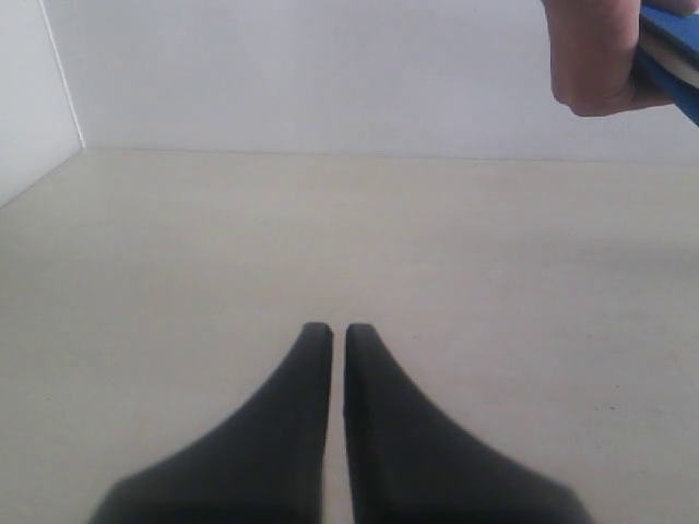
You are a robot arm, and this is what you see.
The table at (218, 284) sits 49.3 cm from the camera.
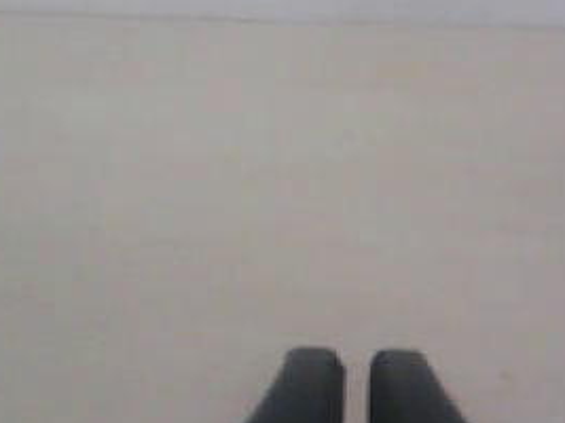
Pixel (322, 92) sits 64.2 cm from the camera.
